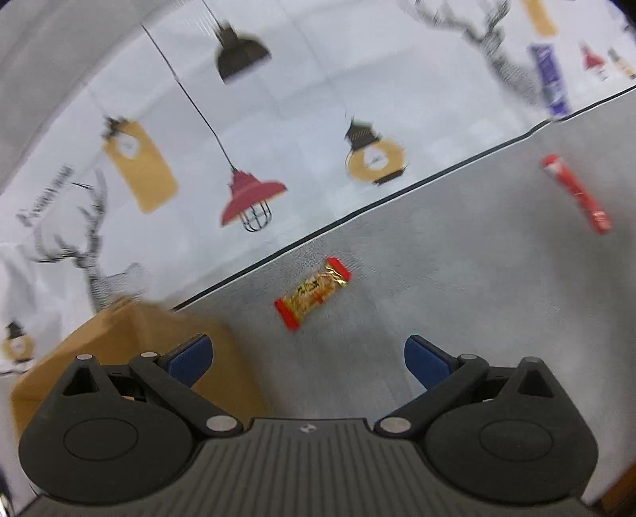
Depth-wise, the point at (503, 388) or the point at (245, 129): which comes first? Answer in a sentence.

That would be the point at (503, 388).

What is the distance between the camera and the point at (363, 69)? Answer in a sentence.

The depth is 25.7 centimetres.

So how far is the point at (369, 316) from the point at (245, 129)? Answer in a sentence.

My estimate is 22.2 centimetres.

Please compare the point at (84, 130) and the point at (496, 464) and say which is nearer to the camera. Answer in a sentence.

The point at (496, 464) is in front.

Tell me how far it is between the point at (503, 388) and the point at (332, 259). Answer in a sentence.

I'd say 20.2 centimetres.

What's the camera's distance to the point at (369, 316)? Tell me briefly.

Maybe 23.7 centimetres.

How far is it from the point at (363, 69) over to the point at (84, 130)? Answer in a sentence.

It comes to 33.0 centimetres.

